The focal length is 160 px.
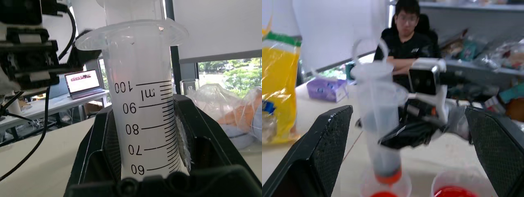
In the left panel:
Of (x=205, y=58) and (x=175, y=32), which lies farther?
(x=205, y=58)

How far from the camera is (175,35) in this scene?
0.082 m

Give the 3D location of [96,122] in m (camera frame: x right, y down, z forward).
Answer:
(-0.015, 0.011, 0.074)

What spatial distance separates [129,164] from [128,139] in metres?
0.013

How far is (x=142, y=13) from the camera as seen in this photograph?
2.90 inches

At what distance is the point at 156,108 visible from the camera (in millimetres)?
74

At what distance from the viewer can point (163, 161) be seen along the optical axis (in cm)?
8.0

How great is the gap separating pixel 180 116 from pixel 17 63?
152 mm

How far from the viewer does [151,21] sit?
0.071 meters

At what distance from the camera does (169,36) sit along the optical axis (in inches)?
3.16

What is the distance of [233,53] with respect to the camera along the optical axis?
0.746 m

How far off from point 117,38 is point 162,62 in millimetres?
23

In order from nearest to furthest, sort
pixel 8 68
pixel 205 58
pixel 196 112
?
pixel 196 112 < pixel 8 68 < pixel 205 58

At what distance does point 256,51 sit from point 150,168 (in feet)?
2.714

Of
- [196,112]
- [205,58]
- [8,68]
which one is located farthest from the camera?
[205,58]

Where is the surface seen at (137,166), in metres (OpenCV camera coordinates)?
(0.004, 0.033, 0.079)

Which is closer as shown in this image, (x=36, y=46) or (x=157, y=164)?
(x=157, y=164)

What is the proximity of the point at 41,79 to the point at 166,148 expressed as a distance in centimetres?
14.0

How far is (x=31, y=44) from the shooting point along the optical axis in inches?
5.87

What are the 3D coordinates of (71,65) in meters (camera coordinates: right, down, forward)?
(-0.065, -0.037, 0.183)

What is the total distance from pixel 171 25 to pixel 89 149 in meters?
0.064

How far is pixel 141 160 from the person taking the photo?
3.10 inches
